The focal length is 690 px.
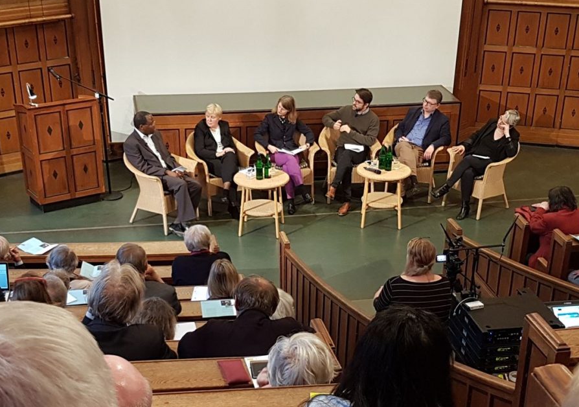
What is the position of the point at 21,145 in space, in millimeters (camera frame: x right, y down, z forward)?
(-2737, -592, 7095)

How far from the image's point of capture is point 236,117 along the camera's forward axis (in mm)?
7700

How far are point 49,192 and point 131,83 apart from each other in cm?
181

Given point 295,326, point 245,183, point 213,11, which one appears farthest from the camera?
point 213,11

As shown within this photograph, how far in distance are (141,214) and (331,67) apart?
3.05 m

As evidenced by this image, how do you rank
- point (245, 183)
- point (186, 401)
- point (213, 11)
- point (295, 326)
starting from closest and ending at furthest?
point (186, 401) → point (295, 326) → point (245, 183) → point (213, 11)

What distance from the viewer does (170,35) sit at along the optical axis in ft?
26.4

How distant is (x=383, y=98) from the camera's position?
326 inches

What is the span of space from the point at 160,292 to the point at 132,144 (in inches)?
119

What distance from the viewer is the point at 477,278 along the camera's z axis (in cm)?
519

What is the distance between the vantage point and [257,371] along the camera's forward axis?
2.98m

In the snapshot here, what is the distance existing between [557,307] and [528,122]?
20.5 ft

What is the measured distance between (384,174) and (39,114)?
3401 mm

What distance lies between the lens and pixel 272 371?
2770mm

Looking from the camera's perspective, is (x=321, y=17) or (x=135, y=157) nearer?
(x=135, y=157)

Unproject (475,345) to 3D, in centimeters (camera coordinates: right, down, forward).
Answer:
(92, 70, 342)

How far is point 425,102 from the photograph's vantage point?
7.46 metres

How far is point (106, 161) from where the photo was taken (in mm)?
7434

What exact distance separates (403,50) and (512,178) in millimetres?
2051

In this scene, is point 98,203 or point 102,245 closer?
point 102,245

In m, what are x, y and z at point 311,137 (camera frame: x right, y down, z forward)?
(0.23, -0.71, 7.42)

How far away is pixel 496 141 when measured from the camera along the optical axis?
7.22 m

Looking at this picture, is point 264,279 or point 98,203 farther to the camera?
point 98,203
